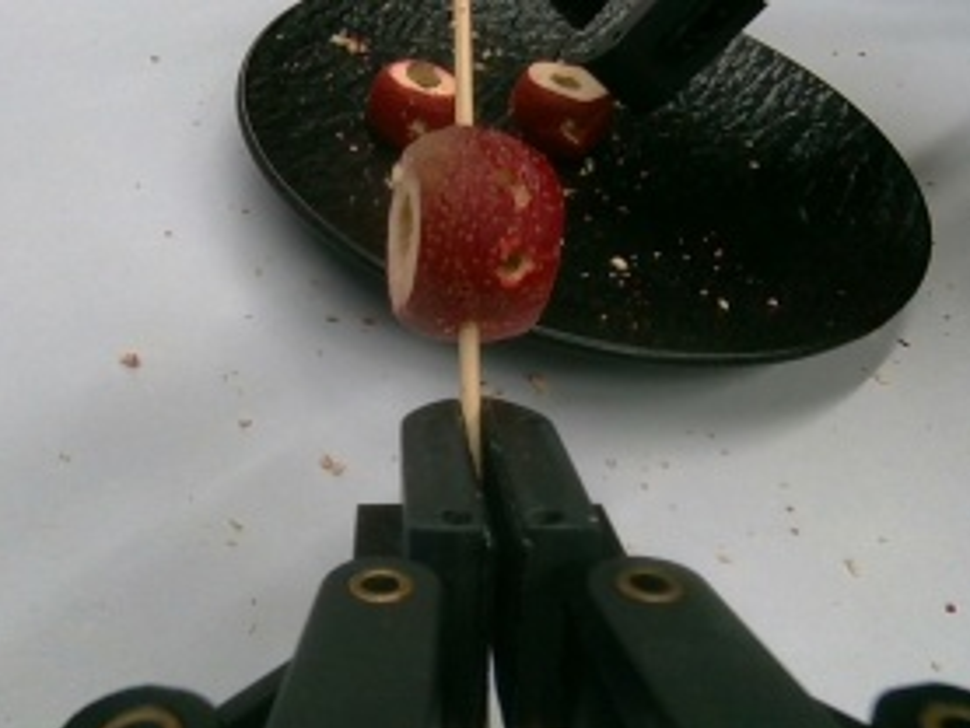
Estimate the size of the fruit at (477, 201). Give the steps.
Real span ~ 2.1 cm
Edge pixels: (469, 319), (482, 130)
Span in the image = sqrt((482 - 469)**2 + (319 - 130)**2) = 189 px
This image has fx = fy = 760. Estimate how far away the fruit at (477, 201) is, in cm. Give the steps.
Depth = focal length * real span / span in the image = 760 * 2.1 / 189 = 8.4 cm
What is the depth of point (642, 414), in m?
0.19
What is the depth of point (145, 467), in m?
0.16
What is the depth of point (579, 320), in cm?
17.7
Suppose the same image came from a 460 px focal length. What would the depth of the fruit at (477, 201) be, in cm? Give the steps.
Depth = focal length * real span / span in the image = 460 * 2.1 / 189 = 5.1 cm
